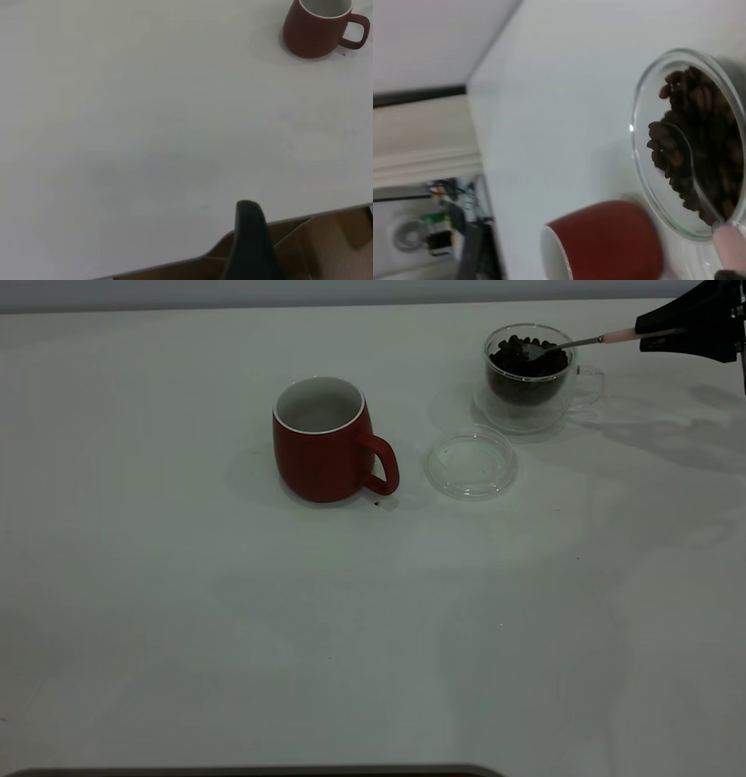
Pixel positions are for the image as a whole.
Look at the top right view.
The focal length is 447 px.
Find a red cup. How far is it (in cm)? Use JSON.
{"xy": [604, 264], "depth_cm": 35.6}
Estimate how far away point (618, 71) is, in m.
0.394
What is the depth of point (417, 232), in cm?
295.9
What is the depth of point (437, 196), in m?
2.553
